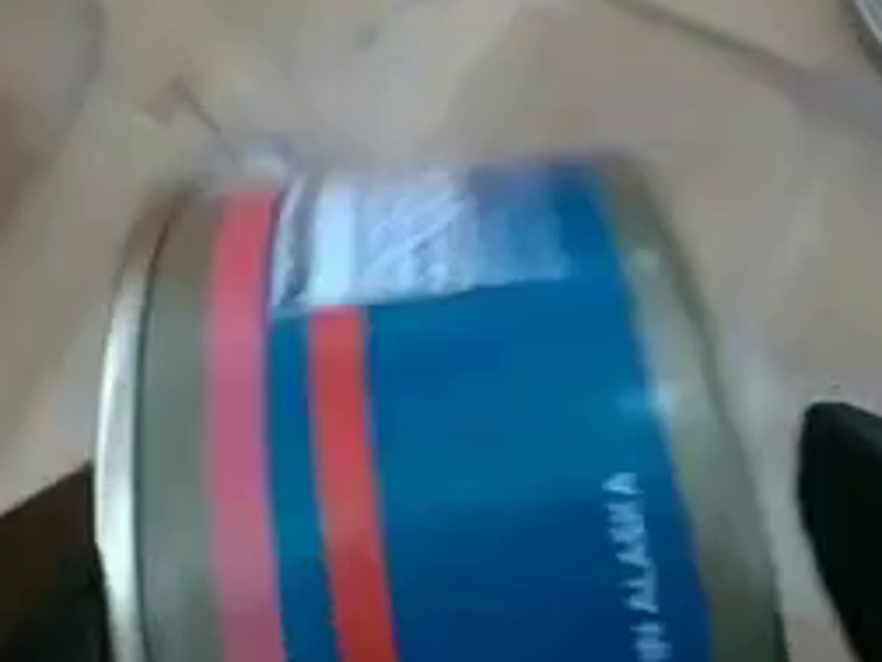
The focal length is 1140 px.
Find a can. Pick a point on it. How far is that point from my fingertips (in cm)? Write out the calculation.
Where the fingertips would meet: at (506, 444), depth ≈ 11.0 cm
Can: at (449, 660), depth ≈ 7.7 cm
Forward = object depth − fingertip depth = 7.7 − 11.0 = -3.3 cm
Right of the fingertips ≈ -0.7 cm
Down from the fingertips ≈ 0.9 cm
Distance = √(forward² + right² + down²) = √((-3.3)² + (-0.7)² + 0.9²) = 3.5 cm
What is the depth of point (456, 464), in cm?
7.9
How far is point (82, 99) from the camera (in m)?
0.244
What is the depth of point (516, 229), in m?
0.093
